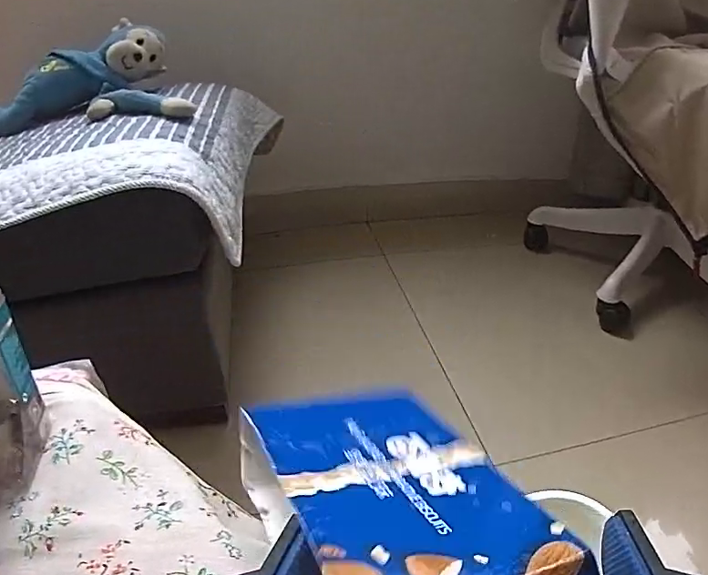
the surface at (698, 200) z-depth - 69.0 cm
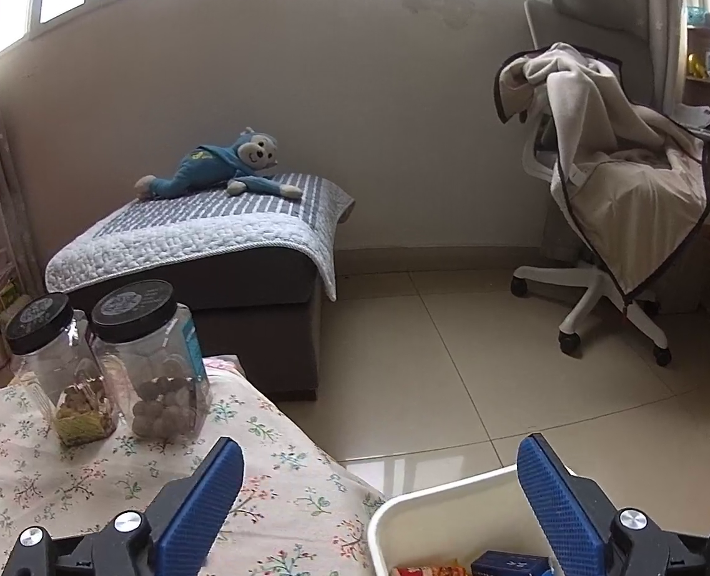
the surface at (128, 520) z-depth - 6.3 cm
